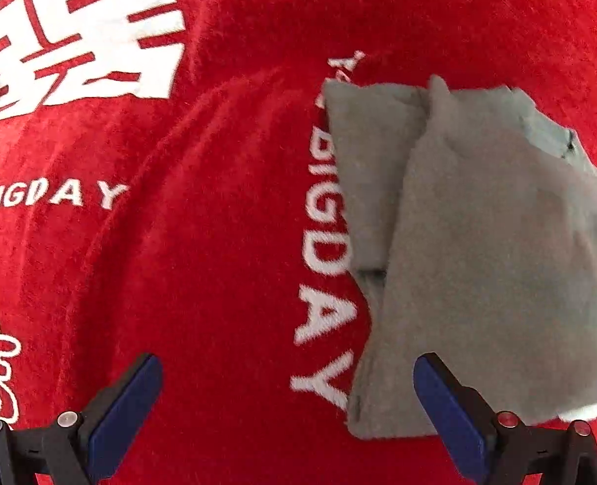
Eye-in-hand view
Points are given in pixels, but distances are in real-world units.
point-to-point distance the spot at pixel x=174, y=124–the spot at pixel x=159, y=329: 176 millimetres
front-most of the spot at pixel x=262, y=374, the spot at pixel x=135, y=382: the spot at pixel x=135, y=382
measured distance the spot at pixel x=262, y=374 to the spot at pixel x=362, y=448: 74 millimetres
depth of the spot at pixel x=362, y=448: 144 millimetres
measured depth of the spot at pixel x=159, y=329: 171 millimetres
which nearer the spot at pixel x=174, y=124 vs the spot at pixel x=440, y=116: the spot at pixel x=440, y=116
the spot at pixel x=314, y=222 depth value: 188 millimetres
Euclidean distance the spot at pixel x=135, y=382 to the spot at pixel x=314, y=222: 136 millimetres
